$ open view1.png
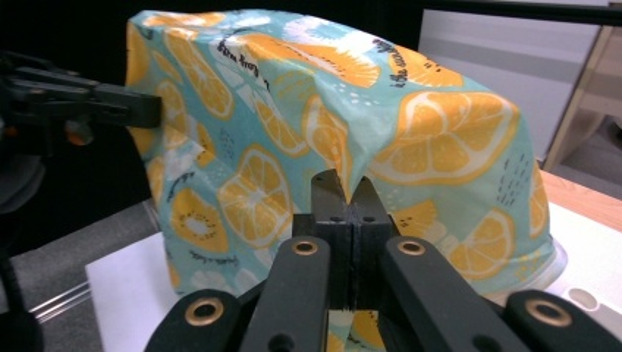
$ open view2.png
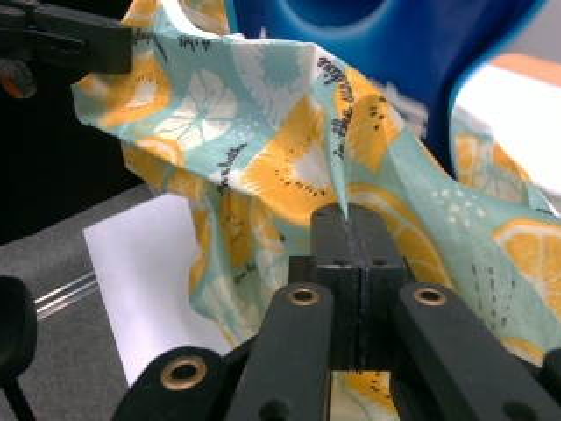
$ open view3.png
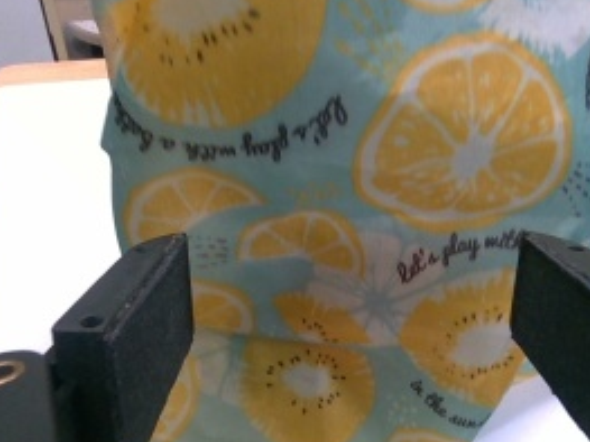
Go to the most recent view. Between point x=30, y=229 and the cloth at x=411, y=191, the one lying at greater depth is point x=30, y=229.
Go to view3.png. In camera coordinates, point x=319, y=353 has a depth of 6.7 in.
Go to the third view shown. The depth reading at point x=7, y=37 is 50.9 in.
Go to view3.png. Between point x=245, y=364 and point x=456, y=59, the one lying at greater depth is point x=245, y=364.
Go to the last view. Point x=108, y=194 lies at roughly 12.9 in from the camera.
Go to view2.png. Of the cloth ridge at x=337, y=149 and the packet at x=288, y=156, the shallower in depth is the cloth ridge.
